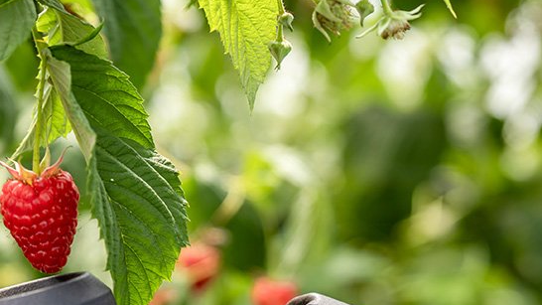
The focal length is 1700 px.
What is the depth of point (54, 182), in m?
0.416
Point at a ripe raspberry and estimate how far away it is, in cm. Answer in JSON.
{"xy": [41, 213], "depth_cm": 41.1}
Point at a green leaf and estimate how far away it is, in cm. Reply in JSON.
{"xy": [122, 175], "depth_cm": 41.0}
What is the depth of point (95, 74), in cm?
40.2
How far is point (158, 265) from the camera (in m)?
0.416
